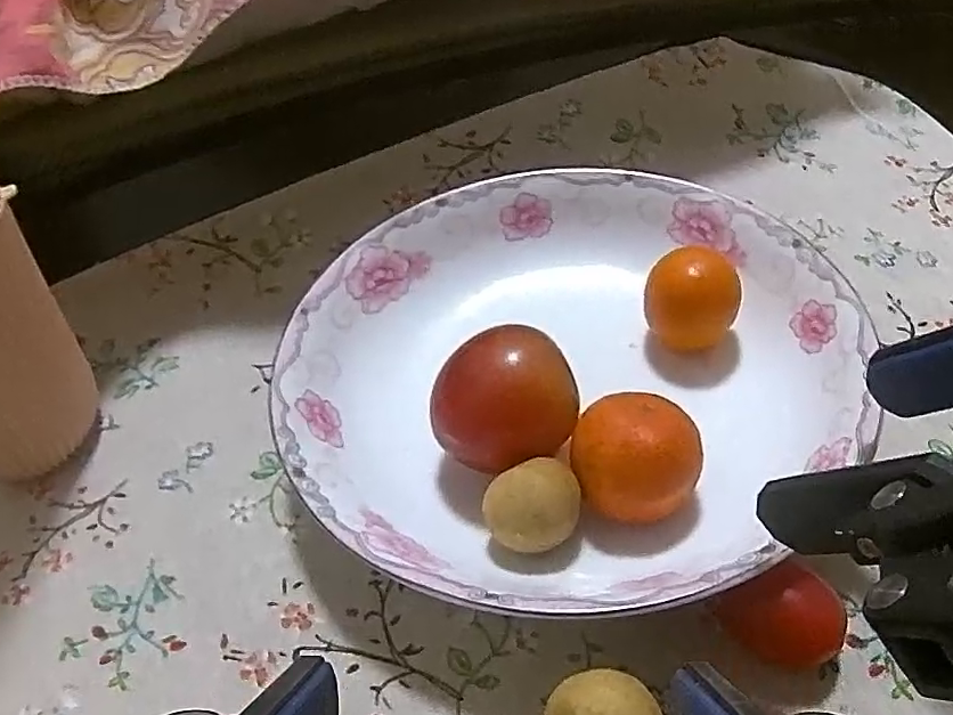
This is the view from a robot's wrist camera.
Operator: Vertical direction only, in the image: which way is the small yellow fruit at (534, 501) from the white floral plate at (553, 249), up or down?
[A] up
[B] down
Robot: B
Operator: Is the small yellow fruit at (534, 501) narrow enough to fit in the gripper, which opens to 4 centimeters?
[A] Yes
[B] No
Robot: A
